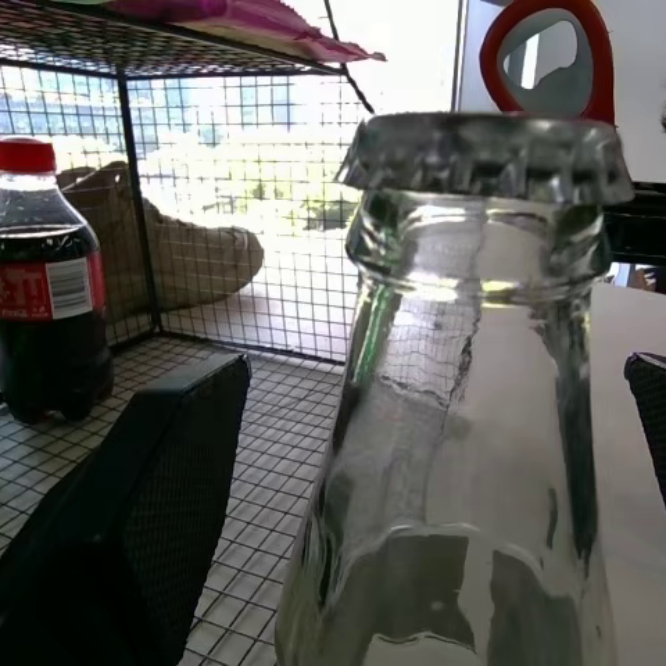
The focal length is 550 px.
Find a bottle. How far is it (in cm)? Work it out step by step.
Location: (35, 246)
Endpoints: (14, 138), (64, 415)
Apparent span = √((64 - 14)² + (415 - 138)²) = 281 px
Actual span ≈ 15.2 cm
Depth = focal length · actual span / apparent span = 550 · 15.2 / 281 = 29.8 cm
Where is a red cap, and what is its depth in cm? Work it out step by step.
Location: (17, 153)
Endpoints: (22, 138), (22, 172)
Apparent span = 172 - 138 = 34 px
Actual span ≈ 1.7 cm
Depth = focal length · actual span / apparent span = 550 · 1.7 / 34 = 27.5 cm
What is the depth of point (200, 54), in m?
0.293
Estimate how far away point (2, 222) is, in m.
0.275
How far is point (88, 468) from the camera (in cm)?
6.0
